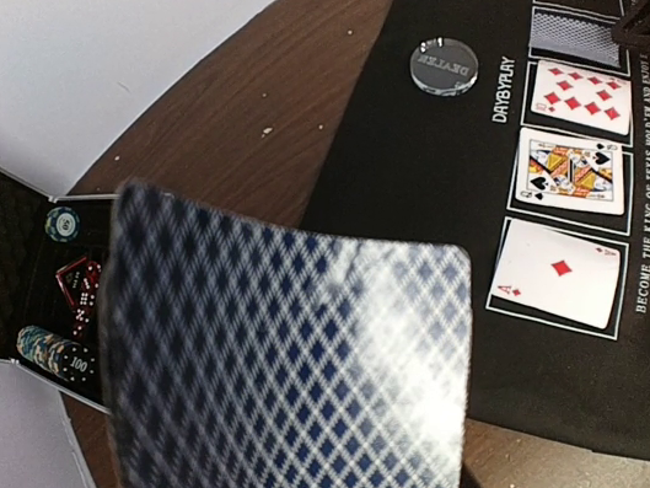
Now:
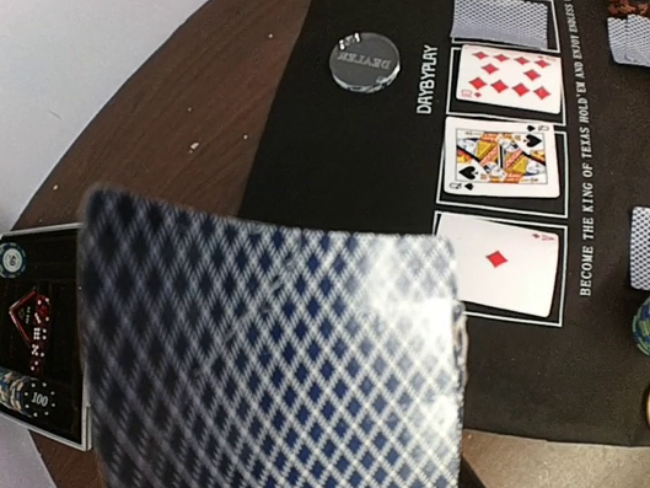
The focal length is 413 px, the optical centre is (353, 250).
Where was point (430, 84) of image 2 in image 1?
[506, 94]
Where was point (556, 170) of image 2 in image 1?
[621, 188]
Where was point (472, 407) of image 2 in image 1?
[527, 411]
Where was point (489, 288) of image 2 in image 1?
[553, 295]
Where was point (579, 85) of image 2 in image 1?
[647, 109]
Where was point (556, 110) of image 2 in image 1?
[624, 131]
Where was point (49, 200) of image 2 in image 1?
[110, 170]
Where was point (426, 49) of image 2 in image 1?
[504, 61]
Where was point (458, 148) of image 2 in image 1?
[531, 158]
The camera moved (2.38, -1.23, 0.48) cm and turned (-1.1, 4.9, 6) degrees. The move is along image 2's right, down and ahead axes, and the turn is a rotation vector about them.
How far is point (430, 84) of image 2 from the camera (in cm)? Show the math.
Same point in image 1: (506, 94)
Lens distortion: too large to triangulate
Depth by eye ≈ 31.8 cm
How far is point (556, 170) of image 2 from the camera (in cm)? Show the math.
Same point in image 1: (621, 188)
Lens distortion: too large to triangulate
Depth by eye ≈ 27.1 cm
